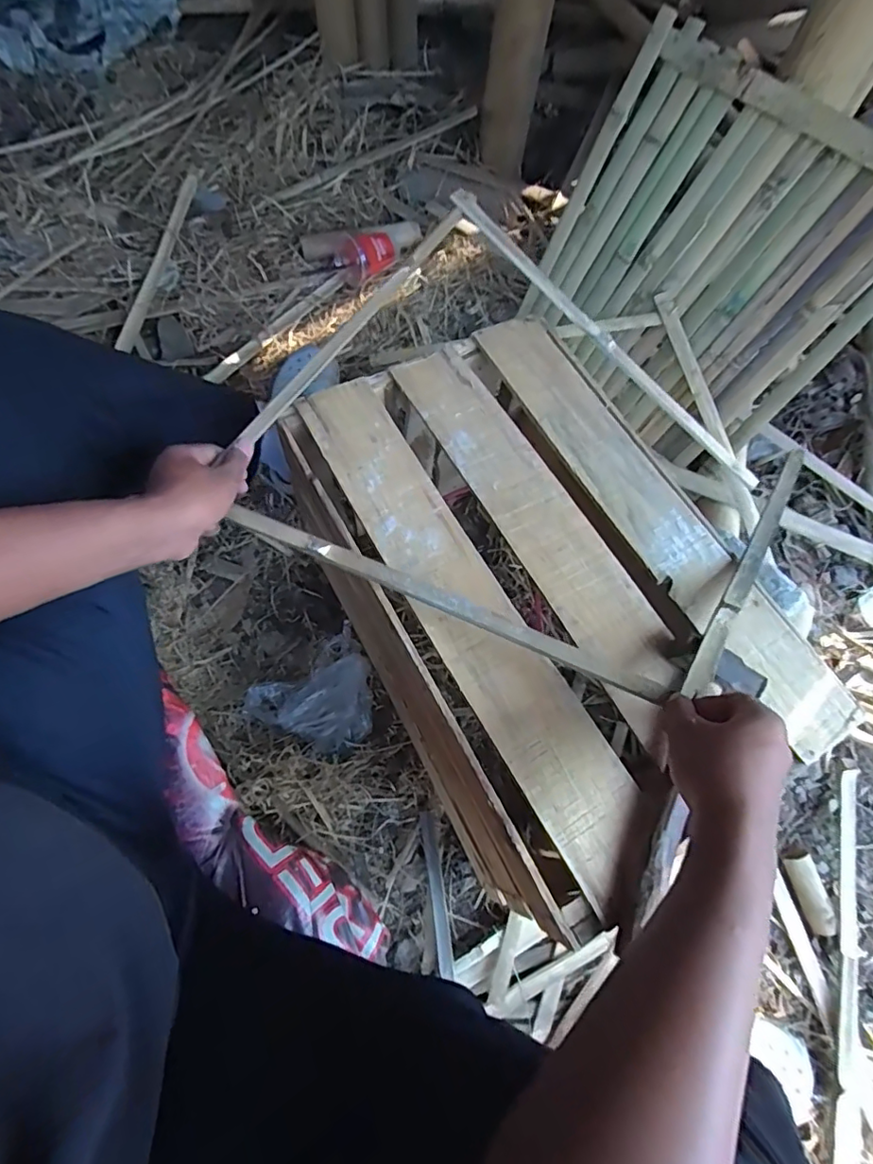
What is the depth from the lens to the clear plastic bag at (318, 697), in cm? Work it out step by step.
Edges: (250, 721), (359, 647)
Real span parallel to the image plane ≈ 18.6 cm
Apparent span = √((359 - 250)² + (721 - 647)²) = 132 px
Focal length ≈ 540 px
Depth = focal length × real span / apparent span = 540 × 18.6 / 132 = 76.1 cm
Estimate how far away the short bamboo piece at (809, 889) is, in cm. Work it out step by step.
Edges: (792, 851), (830, 938)
Real span parallel to the image plane ≈ 13.6 cm
Apparent span = √((830 - 792)² + (938 - 851)²) = 95 px
Depth = focal length × real span / apparent span = 540 × 13.6 / 95 = 77.3 cm
